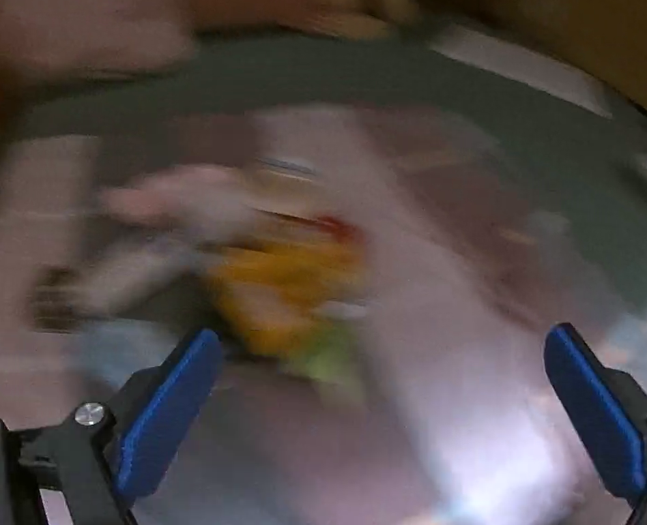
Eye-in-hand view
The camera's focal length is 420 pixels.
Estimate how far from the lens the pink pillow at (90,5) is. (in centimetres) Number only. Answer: 65.6
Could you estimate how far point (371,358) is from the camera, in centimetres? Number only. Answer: 36.9
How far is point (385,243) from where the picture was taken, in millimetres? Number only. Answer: 472
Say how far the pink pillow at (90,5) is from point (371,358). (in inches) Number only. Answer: 33.8
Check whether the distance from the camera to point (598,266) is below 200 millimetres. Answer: no
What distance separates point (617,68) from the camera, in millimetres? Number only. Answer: 1045
